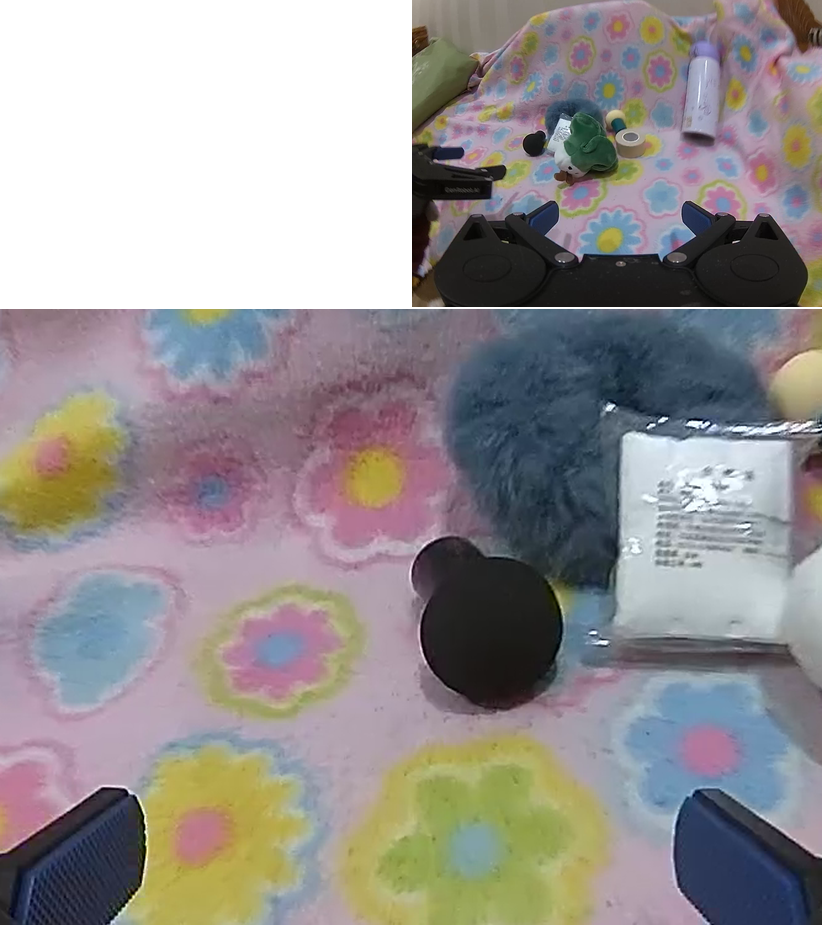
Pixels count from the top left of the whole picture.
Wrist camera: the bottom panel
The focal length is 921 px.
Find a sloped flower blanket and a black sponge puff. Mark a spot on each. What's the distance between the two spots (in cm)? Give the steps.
Sloped flower blanket: at (36, 402), depth ≈ 32.4 cm
Black sponge puff: at (488, 630), depth ≈ 23.8 cm
Gap across the image ≈ 18.2 cm
Depth gap = 32.4 - 23.8 = 8.6 cm
Distance = sqrt(gap across the image^2 + depth gap^2) = sqrt(18.2^2 + 8.6^2) = 20.1 cm
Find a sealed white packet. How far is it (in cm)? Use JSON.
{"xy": [707, 537], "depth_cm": 23.2}
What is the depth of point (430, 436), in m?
0.323
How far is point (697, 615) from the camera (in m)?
0.231
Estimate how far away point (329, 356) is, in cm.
31.3
